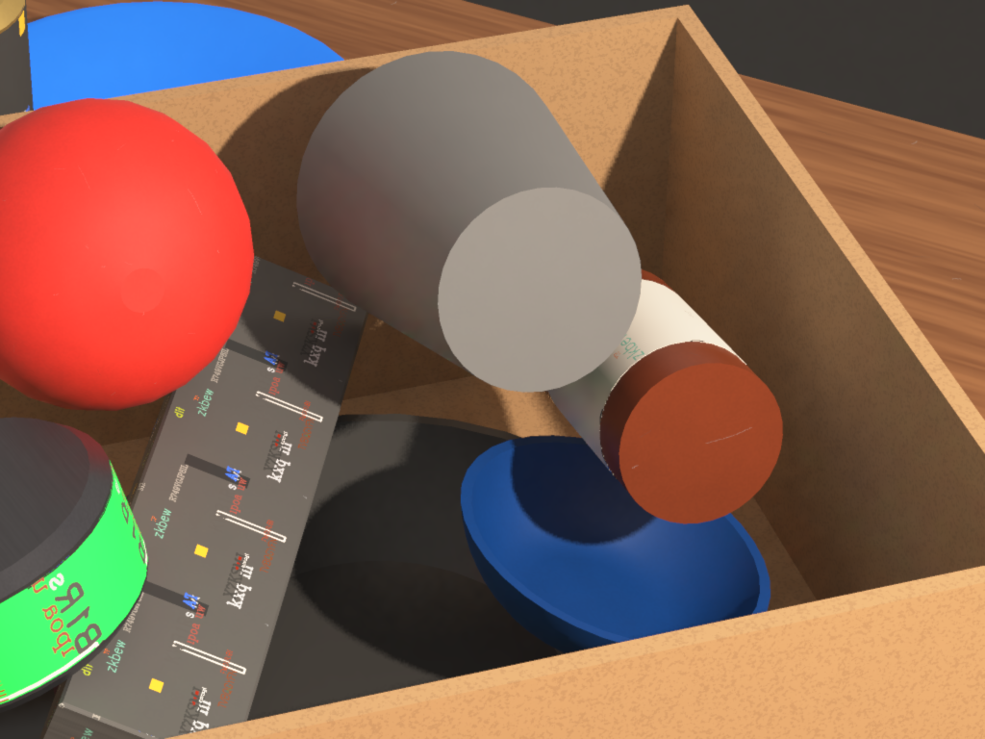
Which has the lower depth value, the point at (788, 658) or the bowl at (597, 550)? The point at (788, 658)
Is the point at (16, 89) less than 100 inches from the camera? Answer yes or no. Yes
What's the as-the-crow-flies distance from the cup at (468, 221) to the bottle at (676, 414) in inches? 3.0 inches
